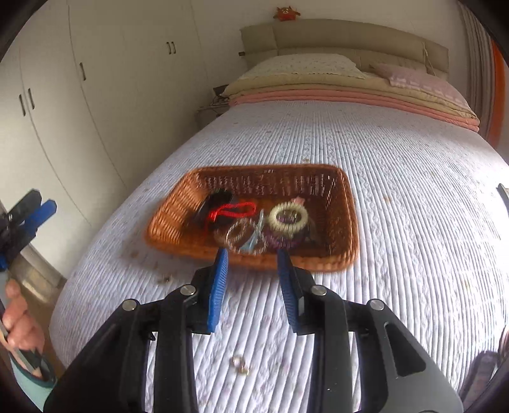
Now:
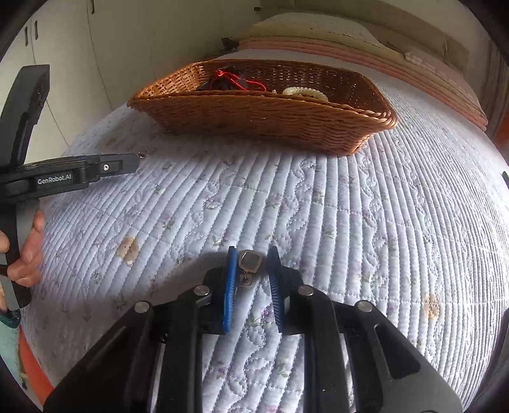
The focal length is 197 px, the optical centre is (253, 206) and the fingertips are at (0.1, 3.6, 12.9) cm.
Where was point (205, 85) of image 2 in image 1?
[203, 208]
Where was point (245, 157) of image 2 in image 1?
[245, 284]
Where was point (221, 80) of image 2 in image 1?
[216, 211]
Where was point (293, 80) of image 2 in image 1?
[279, 188]
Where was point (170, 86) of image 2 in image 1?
[175, 205]
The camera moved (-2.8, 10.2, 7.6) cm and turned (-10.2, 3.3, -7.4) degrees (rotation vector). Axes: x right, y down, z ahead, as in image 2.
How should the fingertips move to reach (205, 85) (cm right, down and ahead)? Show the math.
Same point in image 1: (203, 208)
Lens distortion: too large to triangulate
Depth ≈ 22.8 cm
Right of the camera ≈ -6.7 cm
Down from the camera ≈ -16.8 cm
Offset = (right, down, depth) - fingertips = (-6.7, -16.8, 22.8) - (0.1, 3.6, 12.9) = (-6.8, -20.4, 9.9) cm
Would the fingertips close on that exact spot? no
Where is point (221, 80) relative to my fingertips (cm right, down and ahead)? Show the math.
Same point in image 1: (216, 211)
Lens distortion: too large to triangulate
Depth ≈ 19.8 cm
Right of the camera ≈ -3.8 cm
Down from the camera ≈ -15.2 cm
Offset = (right, down, depth) - fingertips = (-3.8, -15.2, 19.8) - (0.1, 3.6, 12.9) = (-3.9, -18.8, 6.9) cm
Would the fingertips close on that exact spot? no
